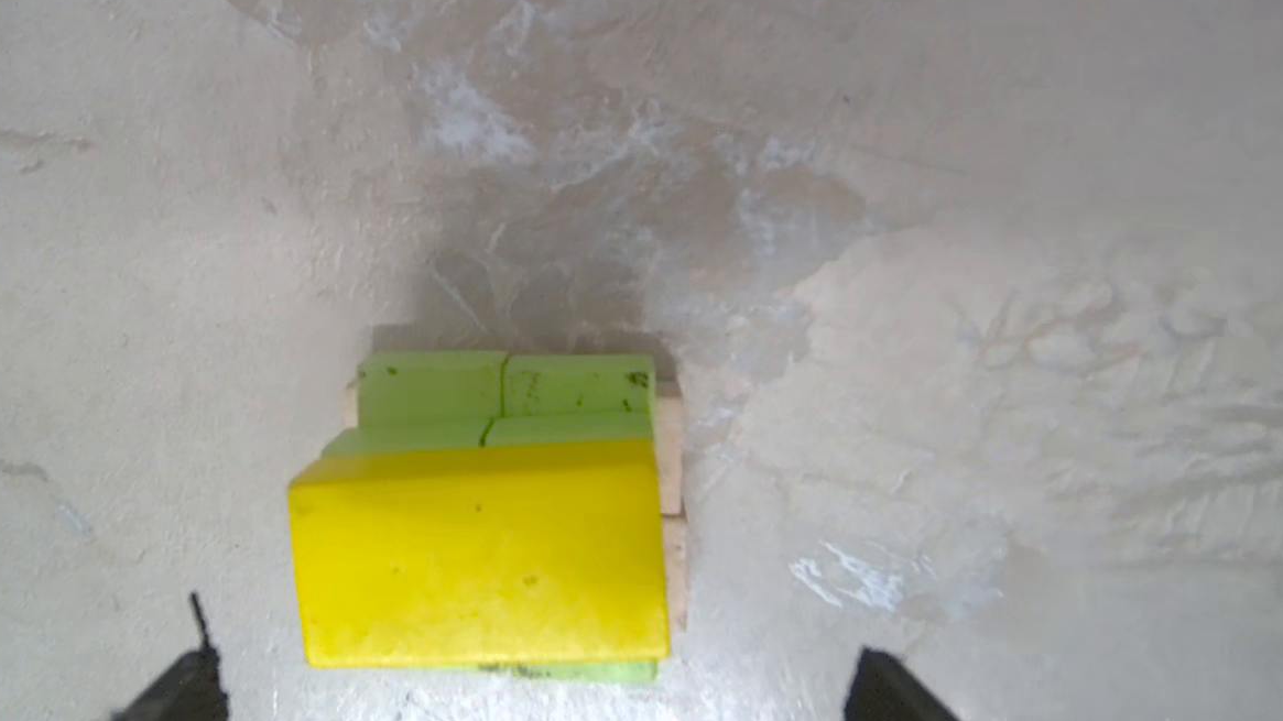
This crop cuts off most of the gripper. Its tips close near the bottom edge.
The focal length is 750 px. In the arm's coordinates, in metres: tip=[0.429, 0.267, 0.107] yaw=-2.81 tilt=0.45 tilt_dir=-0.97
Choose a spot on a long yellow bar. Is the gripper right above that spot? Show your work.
Long yellow bar: pixel (480, 558)
Spot straight below the gripper: (546, 618)
Offset right in the image ≈ -0.011 m
Offset up in the image ≈ 0.009 m
Image right, in the arm's axes = (cos(yaw), sin(yaw)) = (cos(-2.81), sin(-2.81)) = (-0.946, -0.326)
Image up, in the arm's axes = (-sin(yaw), cos(yaw)) = (0.326, -0.946)
Move = offset right * image right + offset up * image up = -0.011 * (-0.946, -0.326) + 0.009 * (0.326, -0.946) = (0.013, -0.005) m
Target = tip + move = (0.429, 0.267) + (0.013, -0.005) = (0.442, 0.262) m
Distance to move = sqrt(0.013^2 + (-0.005)^2) = 0.014 m
Lined up (within 0.02 m)? 0.014 < 0.02, so yes
